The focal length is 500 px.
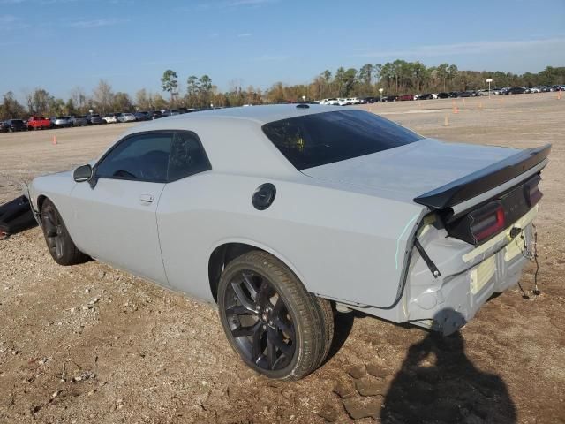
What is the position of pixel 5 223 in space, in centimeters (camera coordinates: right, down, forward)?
(-383, 15, 686)

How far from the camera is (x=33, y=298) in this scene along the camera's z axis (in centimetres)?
469

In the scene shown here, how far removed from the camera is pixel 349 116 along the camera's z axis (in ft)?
12.7

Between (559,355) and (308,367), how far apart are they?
5.15ft

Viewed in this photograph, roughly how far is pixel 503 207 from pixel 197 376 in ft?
6.94

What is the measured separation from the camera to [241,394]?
2.96 m

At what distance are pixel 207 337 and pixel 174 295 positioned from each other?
914 millimetres

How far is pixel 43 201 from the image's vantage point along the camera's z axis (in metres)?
5.25

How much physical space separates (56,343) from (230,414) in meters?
1.75

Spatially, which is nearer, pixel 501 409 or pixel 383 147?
pixel 501 409

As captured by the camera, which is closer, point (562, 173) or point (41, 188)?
point (41, 188)

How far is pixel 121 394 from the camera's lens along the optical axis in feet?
10.1

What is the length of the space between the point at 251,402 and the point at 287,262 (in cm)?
87

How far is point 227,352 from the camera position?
3451 millimetres

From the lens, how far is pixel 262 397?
291cm

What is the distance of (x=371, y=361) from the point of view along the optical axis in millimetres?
3168

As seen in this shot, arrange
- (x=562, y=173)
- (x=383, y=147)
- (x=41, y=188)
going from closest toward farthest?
(x=383, y=147) → (x=41, y=188) → (x=562, y=173)

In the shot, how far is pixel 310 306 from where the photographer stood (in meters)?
2.72

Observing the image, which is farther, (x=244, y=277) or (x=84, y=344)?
(x=84, y=344)

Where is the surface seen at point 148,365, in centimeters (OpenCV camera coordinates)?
(-91, 104, 336)

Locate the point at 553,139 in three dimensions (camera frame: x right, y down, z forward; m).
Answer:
(7.43, -1.99, 13.58)

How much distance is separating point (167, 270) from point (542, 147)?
105 inches

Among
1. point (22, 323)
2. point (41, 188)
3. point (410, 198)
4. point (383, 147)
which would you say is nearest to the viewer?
point (410, 198)
